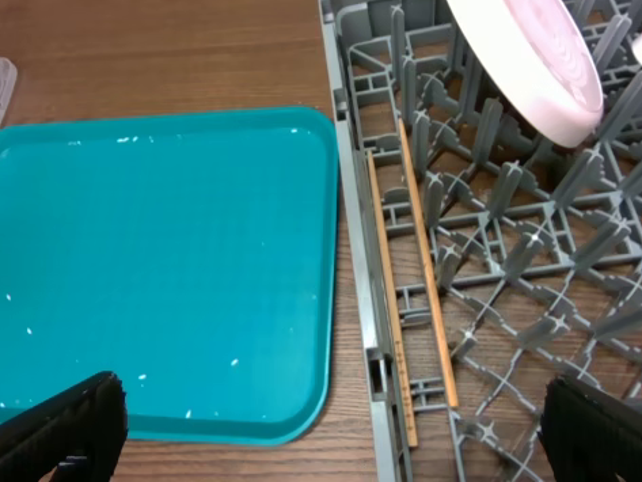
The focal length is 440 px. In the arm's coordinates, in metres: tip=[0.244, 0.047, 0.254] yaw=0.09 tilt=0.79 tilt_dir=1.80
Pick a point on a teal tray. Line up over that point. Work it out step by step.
Teal tray: pixel (133, 260)
Where the gripper would land: (375, 399)
Gap right in the image: about -0.230 m
Gap up in the image: about 0.123 m
Image right, in the arm's axes = (cos(yaw), sin(yaw)) = (cos(0.09), sin(0.09)) = (0.996, 0.090)
Image up, in the arm's axes = (-sin(yaw), cos(yaw)) = (-0.090, 0.996)
Move = gap right * image right + gap up * image up = -0.230 * (0.996, 0.090) + 0.123 * (-0.090, 0.996) = (-0.240, 0.102) m
Goal = tip + move = (0.244, 0.047) + (-0.240, 0.102) = (0.004, 0.149) m
Length of the move = sqrt((-0.240)^2 + 0.102^2) = 0.261 m
Lined up before the move (within 0.02 m)? 0.261 >= 0.02, so no
